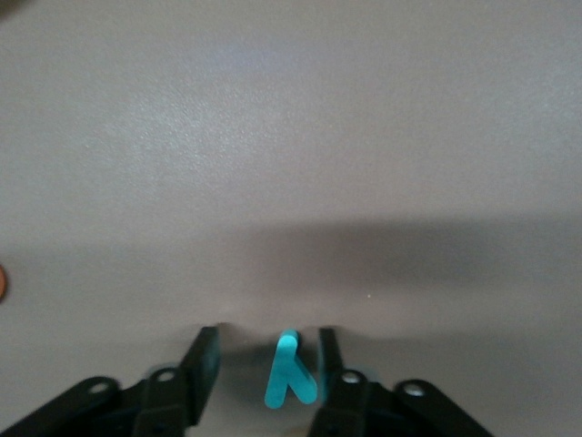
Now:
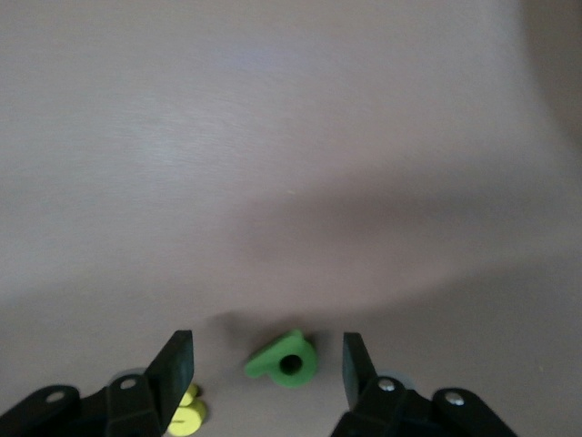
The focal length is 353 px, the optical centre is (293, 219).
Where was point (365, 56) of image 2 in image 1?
[478, 182]
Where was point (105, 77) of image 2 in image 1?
[205, 130]
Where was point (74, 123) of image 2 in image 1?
[159, 166]
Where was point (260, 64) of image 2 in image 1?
[371, 160]
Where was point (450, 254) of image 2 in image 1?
[513, 395]
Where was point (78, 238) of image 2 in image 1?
[129, 284]
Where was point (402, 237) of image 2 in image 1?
[469, 366]
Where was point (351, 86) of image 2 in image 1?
[457, 207]
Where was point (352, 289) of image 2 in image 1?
hidden
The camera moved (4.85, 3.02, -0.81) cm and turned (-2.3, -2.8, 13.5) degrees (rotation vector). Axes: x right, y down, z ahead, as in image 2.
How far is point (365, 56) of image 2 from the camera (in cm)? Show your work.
Match in image 1: (478, 182)
Lens distortion: small
Corrected for the turn = (478, 182) rotated by (2.3, 2.8, -13.5) degrees = (486, 121)
Shift in x = 486 − 365 = 121 px
Pixels from centre = 486 − 293 = 193 px
Depth = (focal length × move right − pixels from centre × move ahead) ÷ shift = (353 × 4.85 − 193 × (-0.81)) ÷ 121 = (1712.05 − (-156.33)) ÷ 121 = 1868.38 ÷ 121 = 15.4 cm
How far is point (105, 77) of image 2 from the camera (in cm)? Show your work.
Match in image 1: (205, 130)
Lens distortion: small
Corrected for the turn = (205, 130) rotated by (2.3, 2.8, -13.5) degrees = (202, 137)
Shift in x = 202 − 105 = 97 px
Pixels from centre = 202 − 293 = -91 px
Depth = (focal length × move right − pixels from centre × move ahead) ÷ shift = (353 × 4.85 − (-91) × (-0.81)) ÷ 97 = (1712.05 − 73.71) ÷ 97 = 1638.34 ÷ 97 = 16.9 cm
